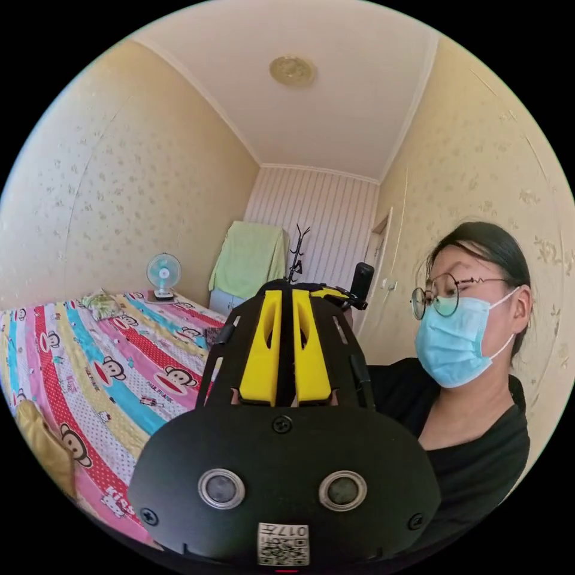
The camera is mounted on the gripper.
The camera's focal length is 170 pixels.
> Pixel <197, 229> vs pixel <221, 256>: is the first one farther from the camera?
1) Yes
2) No
2
> What's the distance between pixel <221, 256> and pixel <197, 281>?
1) 0.48 m
2) 0.91 m
1
> For this image, determine the depth of pixel <226, 163>.
1) 0.37 m
2) 1.73 m
3) 0.79 m
4) 0.17 m
2
> Let me know the depth of pixel <333, 241>.
1) 2.26 m
2) 3.27 m
3) 1.56 m
4) 4.73 m
1
